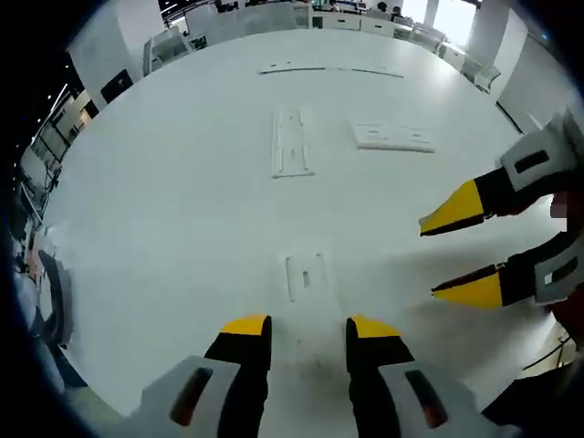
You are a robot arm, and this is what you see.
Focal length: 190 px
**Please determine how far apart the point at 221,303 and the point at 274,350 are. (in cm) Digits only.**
5.2

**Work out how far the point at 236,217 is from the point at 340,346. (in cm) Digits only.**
12.7

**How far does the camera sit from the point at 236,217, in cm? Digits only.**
15.2

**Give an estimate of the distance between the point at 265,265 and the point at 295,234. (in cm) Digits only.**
3.2

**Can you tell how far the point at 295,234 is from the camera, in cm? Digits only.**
14.5

